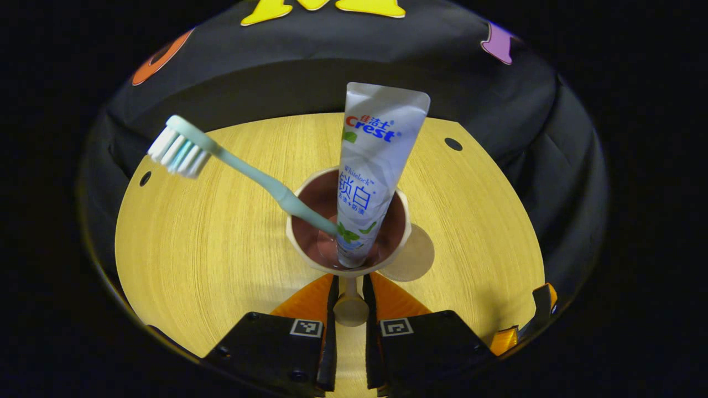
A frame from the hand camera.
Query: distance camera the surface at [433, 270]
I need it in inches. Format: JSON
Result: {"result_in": 9.4}
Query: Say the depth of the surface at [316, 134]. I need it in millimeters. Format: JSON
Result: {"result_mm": 369}
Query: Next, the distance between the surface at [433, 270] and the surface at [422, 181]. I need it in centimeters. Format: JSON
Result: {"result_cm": 19.4}
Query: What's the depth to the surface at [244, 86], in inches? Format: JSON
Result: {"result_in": 10.8}
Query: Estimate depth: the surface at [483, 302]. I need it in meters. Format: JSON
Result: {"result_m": 0.206}
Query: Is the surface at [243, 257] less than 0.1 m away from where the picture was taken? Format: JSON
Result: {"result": false}
